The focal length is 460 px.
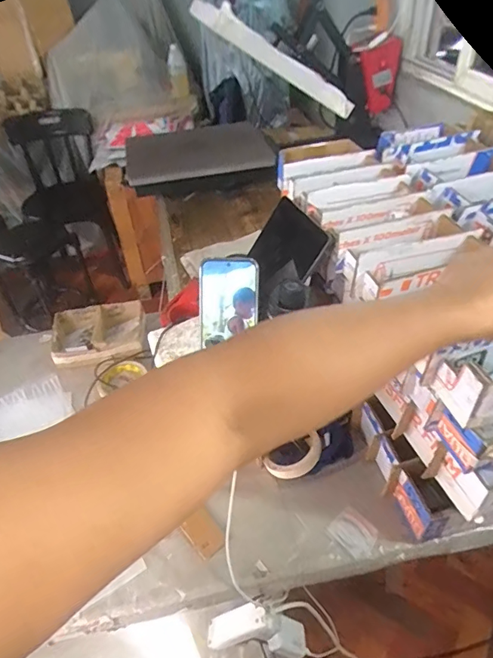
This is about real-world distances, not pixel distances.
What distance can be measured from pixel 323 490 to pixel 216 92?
1967mm

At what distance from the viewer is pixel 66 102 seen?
2367 millimetres

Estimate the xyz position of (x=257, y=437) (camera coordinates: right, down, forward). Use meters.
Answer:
(0.007, 0.069, 0.295)

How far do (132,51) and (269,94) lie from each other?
768 mm

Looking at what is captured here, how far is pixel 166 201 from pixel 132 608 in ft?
4.077

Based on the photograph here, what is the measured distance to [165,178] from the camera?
5.045ft

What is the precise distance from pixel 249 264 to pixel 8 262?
1948 mm

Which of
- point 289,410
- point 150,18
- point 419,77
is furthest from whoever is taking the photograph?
point 150,18

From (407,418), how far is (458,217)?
0.307 meters

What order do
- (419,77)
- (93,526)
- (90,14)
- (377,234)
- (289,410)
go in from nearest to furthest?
(93,526)
(289,410)
(377,234)
(419,77)
(90,14)

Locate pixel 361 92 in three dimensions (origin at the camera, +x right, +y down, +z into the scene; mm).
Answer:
(384, -789, 1552)

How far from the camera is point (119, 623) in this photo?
1.988ft

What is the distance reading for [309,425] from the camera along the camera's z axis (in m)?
0.324

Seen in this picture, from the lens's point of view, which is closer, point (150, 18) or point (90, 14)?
point (90, 14)

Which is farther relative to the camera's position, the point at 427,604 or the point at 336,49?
the point at 336,49

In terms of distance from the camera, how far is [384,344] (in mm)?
326

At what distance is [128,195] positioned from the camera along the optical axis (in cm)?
217.5

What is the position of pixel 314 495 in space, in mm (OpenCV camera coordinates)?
(107, 260, 725)

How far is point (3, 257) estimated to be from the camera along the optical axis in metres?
2.124

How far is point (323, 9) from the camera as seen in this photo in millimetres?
1413

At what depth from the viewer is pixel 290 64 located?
1.374 m

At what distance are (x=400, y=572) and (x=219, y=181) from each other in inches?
53.79

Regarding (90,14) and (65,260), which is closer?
(90,14)
